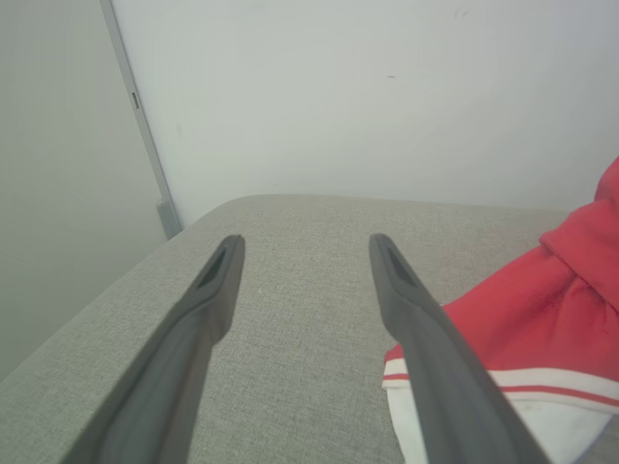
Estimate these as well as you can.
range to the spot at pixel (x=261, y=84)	25.8 inches
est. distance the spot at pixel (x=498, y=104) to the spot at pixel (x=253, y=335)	21.7 inches
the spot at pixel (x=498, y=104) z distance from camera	20.8 inches
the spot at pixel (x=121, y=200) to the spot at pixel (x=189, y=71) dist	14.0 inches
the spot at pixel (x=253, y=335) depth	10.7 inches
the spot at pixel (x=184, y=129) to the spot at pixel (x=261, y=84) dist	9.9 inches
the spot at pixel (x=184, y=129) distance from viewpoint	30.9 inches
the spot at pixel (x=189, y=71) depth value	27.5 inches
